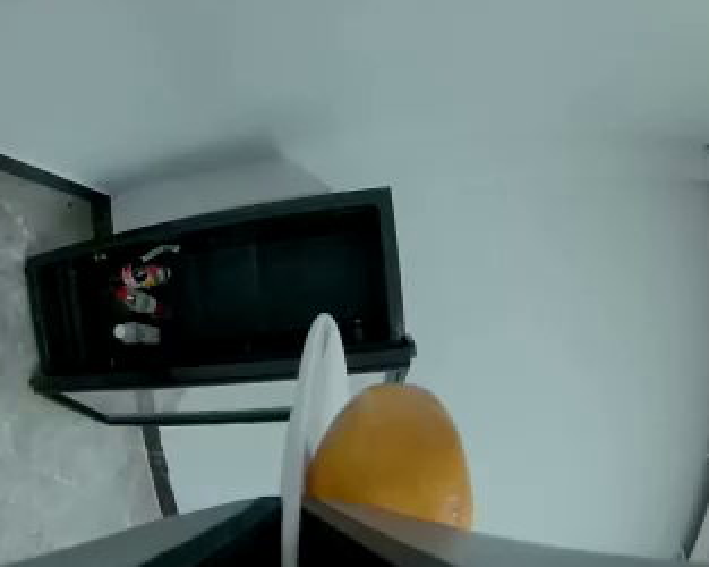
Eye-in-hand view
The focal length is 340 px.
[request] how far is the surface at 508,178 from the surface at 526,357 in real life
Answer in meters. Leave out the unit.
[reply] 0.635
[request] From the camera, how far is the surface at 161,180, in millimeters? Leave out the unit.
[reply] 1063
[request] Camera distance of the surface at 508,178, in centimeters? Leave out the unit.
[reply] 121.4
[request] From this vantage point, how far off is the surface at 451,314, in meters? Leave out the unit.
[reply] 1.189
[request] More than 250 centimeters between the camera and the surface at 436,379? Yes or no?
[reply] No.
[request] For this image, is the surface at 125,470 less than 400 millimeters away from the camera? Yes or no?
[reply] No.
